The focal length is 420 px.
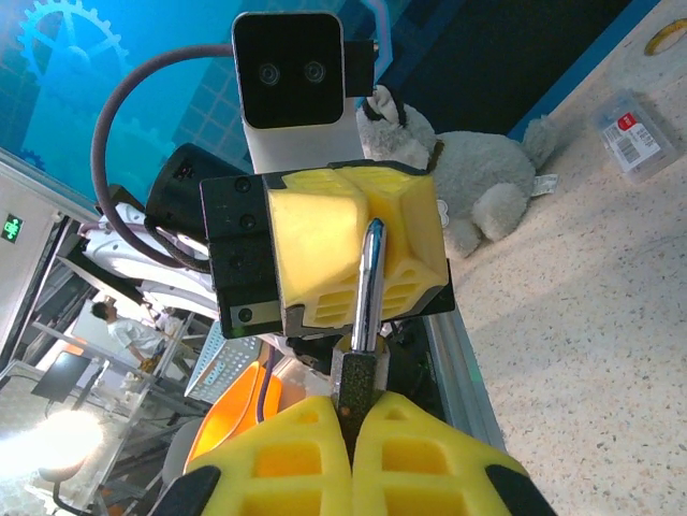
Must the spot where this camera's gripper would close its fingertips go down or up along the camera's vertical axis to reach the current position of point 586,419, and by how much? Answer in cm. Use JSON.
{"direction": "down", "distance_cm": 7.6}

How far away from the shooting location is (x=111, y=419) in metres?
2.963

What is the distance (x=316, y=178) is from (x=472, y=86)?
56.4 centimetres

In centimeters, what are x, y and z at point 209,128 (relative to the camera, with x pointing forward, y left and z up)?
(64.3, 20.8, 20.5)

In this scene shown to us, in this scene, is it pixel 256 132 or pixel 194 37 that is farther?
pixel 194 37

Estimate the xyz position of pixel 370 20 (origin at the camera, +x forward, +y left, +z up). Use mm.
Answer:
(564, -35, 326)

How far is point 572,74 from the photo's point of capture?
57.5cm

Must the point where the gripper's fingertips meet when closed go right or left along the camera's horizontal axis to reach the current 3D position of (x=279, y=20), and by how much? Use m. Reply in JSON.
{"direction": "left", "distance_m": 0.026}

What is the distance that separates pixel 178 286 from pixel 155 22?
0.415 meters

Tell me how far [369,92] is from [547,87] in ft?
1.785

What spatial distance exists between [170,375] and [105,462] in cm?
87.6

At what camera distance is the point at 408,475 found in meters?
0.061

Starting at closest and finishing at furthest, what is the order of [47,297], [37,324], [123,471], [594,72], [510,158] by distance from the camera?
[510,158] < [594,72] < [123,471] < [37,324] < [47,297]

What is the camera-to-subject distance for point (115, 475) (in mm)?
3304

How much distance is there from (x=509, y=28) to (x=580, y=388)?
0.489 metres

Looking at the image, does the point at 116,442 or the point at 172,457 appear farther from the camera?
the point at 116,442

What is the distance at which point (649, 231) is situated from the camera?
1.090 ft

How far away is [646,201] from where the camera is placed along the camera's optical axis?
1.147 ft

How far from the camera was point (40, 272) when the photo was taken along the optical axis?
4725 mm

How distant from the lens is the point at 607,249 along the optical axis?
35.8cm

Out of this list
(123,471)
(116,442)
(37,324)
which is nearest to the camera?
(116,442)

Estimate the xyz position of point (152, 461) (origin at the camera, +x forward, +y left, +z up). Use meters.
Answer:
(3.434, 1.584, -1.642)

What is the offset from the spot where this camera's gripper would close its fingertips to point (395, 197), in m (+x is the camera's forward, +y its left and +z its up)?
(0.010, -0.011, 0.050)

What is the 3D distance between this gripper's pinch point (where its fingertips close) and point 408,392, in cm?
36.9

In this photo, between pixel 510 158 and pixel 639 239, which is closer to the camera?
pixel 639 239

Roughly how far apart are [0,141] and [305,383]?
63.0cm

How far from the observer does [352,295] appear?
117 millimetres
